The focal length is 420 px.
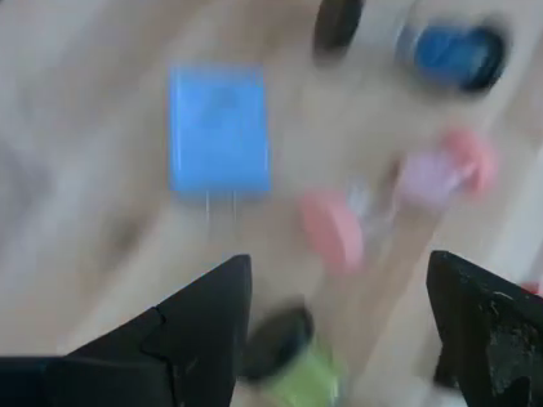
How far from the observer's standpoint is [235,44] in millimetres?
226

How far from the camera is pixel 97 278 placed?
19.8cm

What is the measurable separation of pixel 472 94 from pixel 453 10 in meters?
0.070

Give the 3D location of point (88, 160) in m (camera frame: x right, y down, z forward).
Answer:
(-0.085, -0.020, 0.202)

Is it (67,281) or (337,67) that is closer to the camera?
(67,281)

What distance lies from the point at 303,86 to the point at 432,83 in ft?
0.284

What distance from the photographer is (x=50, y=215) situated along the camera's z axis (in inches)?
7.73

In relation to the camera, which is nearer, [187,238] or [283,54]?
[187,238]

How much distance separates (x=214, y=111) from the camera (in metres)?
0.192

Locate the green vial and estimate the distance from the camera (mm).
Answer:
(293, 363), 177 mm

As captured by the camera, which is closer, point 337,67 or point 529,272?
point 337,67

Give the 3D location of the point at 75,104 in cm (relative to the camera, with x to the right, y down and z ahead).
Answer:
(-9.1, -4.6, 20.3)

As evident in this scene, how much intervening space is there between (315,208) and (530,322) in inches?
5.35

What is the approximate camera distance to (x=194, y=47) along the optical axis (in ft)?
0.722

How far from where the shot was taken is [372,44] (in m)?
0.247

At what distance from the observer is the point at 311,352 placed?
184 mm

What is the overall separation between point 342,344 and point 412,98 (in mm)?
152

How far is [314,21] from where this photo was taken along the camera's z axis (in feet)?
0.784
